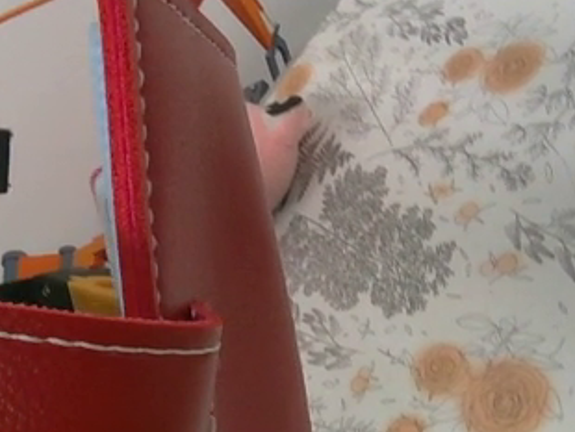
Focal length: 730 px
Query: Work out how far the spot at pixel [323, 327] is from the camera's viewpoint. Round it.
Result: 0.48 m
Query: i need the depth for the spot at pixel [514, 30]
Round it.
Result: 0.51 m
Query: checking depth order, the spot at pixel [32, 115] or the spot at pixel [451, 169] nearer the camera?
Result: the spot at pixel [451, 169]
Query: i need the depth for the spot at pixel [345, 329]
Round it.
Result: 0.47 m
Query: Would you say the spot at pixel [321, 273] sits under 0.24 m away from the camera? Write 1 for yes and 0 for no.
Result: 0
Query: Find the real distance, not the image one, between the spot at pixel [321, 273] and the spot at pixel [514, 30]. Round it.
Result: 0.20 m
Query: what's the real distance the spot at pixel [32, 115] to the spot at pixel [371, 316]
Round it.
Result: 0.37 m
